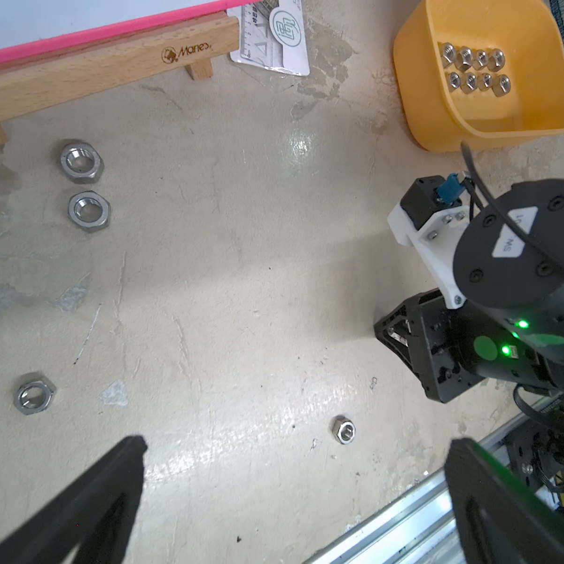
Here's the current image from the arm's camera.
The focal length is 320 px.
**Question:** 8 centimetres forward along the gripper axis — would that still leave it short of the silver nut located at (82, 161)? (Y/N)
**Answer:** Y

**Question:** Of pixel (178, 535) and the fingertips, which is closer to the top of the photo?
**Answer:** The fingertips are closer to the top edge than pixel (178, 535).

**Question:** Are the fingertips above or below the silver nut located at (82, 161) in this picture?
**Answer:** The fingertips appear below the silver nut located at (82, 161) in the picture.

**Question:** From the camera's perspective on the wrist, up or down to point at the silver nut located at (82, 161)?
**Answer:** Camera frame says up.

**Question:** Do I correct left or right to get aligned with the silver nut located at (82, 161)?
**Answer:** Left, judging by the image.

